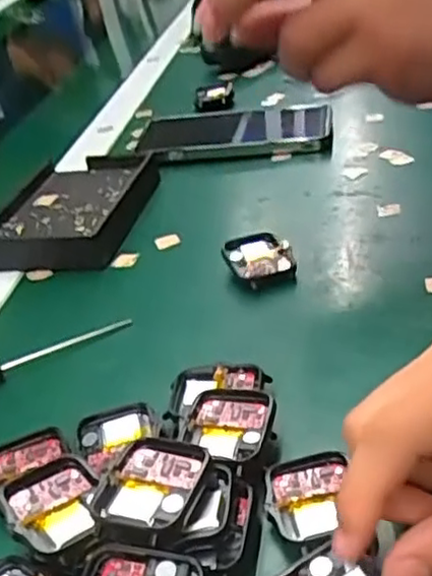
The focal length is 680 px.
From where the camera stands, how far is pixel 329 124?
1.996ft

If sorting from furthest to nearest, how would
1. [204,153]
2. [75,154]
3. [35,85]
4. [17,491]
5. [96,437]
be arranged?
[35,85] → [75,154] → [204,153] → [96,437] → [17,491]

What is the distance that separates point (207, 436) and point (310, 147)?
34.2 centimetres

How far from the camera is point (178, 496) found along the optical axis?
9.50 inches

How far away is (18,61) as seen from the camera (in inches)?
78.66

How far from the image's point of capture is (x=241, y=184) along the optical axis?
541 mm

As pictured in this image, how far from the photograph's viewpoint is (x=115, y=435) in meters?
0.309

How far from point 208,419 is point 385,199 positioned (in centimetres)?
24.7

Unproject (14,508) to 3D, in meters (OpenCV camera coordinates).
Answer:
(-0.078, 0.086, 0.261)

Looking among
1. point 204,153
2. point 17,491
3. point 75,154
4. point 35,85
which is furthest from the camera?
point 35,85

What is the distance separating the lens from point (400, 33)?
36.3 centimetres

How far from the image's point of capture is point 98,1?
1961 millimetres

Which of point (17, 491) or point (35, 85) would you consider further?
point (35, 85)

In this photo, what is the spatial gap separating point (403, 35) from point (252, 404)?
206 mm

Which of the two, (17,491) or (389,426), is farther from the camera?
(17,491)

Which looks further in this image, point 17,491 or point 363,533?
point 17,491

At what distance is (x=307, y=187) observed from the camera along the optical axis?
51.6cm

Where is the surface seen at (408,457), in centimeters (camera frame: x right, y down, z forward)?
(5.8, 5.1, 19.7)

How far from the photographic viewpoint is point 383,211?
0.462m

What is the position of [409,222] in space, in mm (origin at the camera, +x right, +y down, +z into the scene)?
(125, -40, 444)

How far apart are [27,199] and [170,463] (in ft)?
1.067

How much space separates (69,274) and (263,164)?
0.191m

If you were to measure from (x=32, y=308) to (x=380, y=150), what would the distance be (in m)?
0.285
